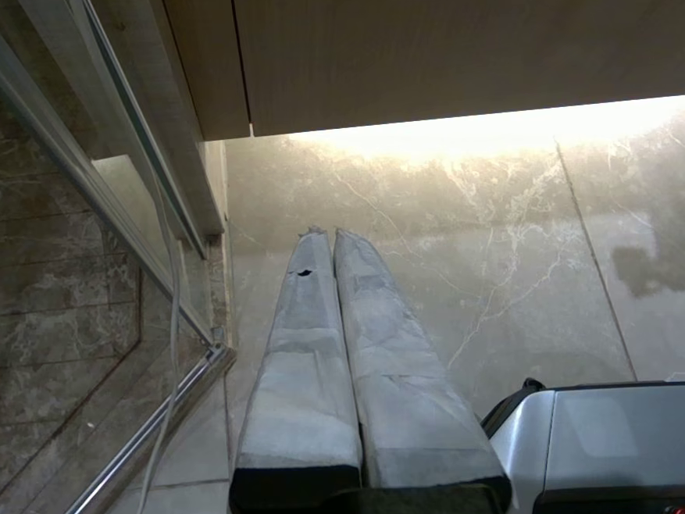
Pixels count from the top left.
Behind the surface at (x=394, y=117), at a greater camera distance, sits the surface at (x=504, y=177), by 23.8 cm.
From where the picture was taken, the surface at (x=500, y=267) is about 81.7 cm away.
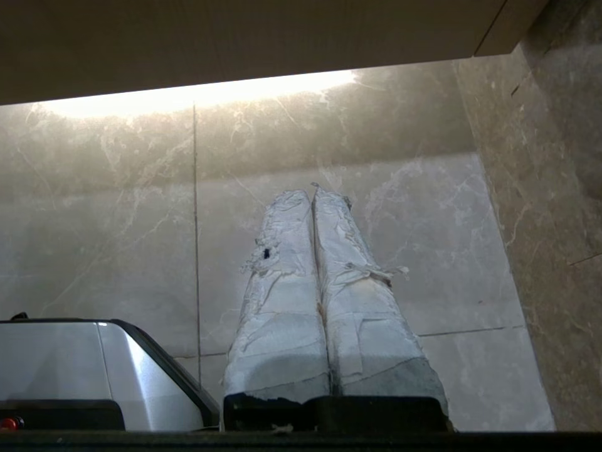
Behind the surface at (x=75, y=375), at a greater camera distance, sits the surface at (x=163, y=216), by 32.8 cm.
From where the picture was taken, the surface at (x=209, y=380) is about 67.6 cm away.
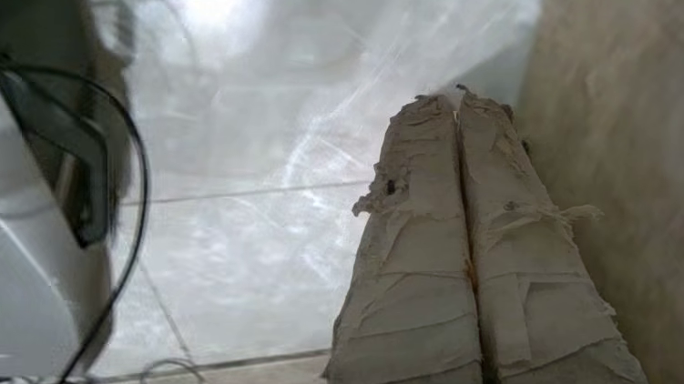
Behind the surface at (x=664, y=256), at a greater camera distance, sits the surface at (x=192, y=201), by 45.2 cm.
From where the picture was taken, the surface at (x=154, y=84) is about 72.2 cm away.
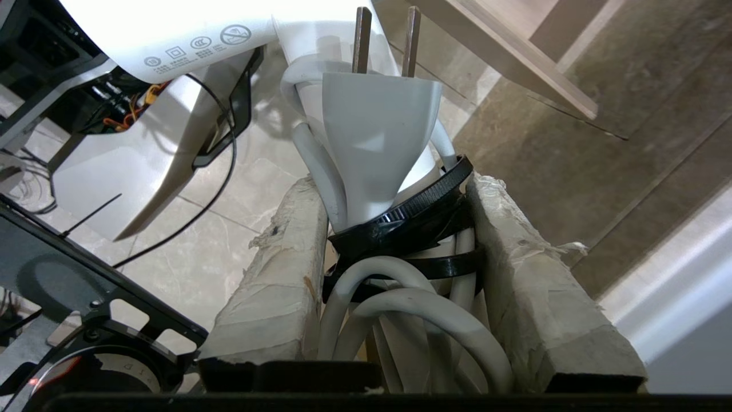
Behind the surface at (x=580, y=209), at a greater camera distance, sits the surface at (x=170, y=256), by 55.5 cm.
From where the picture was taken, the surface at (x=231, y=260) is about 110.4 cm away.
